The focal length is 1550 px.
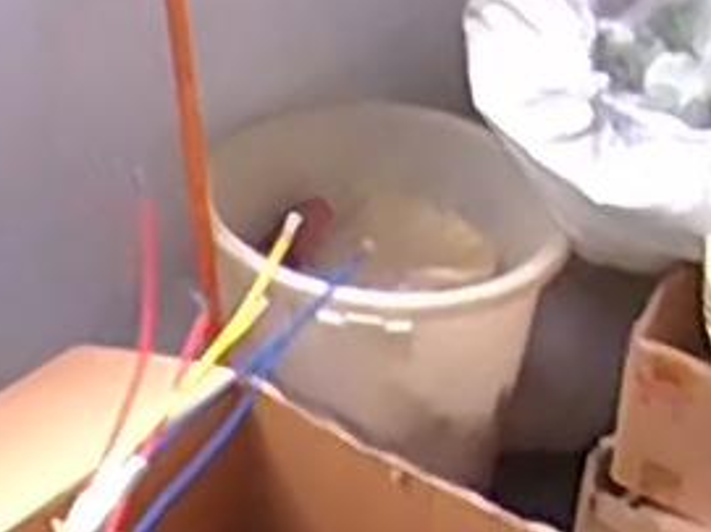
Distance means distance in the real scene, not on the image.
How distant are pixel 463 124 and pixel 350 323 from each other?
38.8 centimetres

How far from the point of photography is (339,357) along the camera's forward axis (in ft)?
4.966

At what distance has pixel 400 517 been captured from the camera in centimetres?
127.2

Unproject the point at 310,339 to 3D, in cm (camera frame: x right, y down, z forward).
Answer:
(-4.3, 7.0, 150.7)

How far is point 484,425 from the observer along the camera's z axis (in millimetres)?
1661

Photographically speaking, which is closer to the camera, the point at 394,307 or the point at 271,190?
the point at 394,307

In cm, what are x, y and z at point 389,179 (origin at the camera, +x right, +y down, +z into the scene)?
(3.9, -9.9, 175.4)

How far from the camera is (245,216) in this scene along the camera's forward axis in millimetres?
1745

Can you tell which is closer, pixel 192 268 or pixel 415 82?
pixel 192 268

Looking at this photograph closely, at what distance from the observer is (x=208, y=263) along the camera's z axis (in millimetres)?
1559

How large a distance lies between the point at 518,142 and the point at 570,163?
0.203ft

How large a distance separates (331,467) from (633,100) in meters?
0.472

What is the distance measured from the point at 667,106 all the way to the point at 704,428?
12.57 inches

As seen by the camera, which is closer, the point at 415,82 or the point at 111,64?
the point at 111,64

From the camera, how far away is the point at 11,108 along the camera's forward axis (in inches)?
58.73

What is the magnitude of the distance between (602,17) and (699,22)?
9.8 cm

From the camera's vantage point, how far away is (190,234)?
1.546 m

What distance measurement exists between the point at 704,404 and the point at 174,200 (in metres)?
0.557

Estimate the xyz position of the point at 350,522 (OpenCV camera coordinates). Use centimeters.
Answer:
(-0.4, 21.2, 130.2)

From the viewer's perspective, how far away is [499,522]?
1220 mm

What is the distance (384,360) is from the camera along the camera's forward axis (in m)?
1.520
